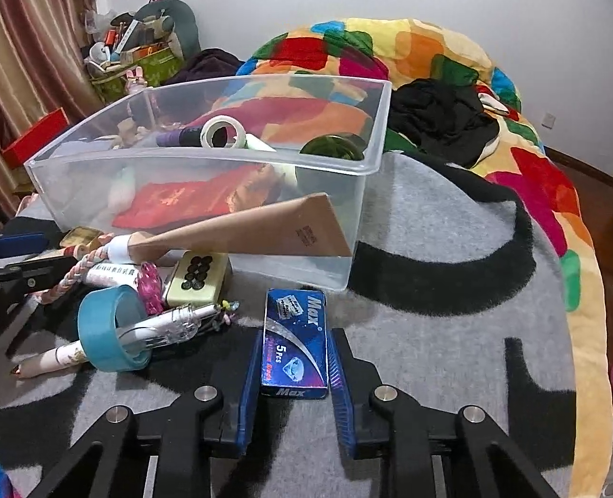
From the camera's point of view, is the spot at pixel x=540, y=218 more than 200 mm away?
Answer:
Yes
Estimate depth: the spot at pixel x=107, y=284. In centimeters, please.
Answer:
Somewhere near 14.2 cm.
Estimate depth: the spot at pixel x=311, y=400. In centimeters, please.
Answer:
Close to 11.0 cm.
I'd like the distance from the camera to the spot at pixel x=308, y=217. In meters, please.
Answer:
Estimated at 0.093 m.
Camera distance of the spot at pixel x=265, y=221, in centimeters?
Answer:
Around 9.8 cm.
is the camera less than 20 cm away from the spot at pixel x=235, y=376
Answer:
Yes
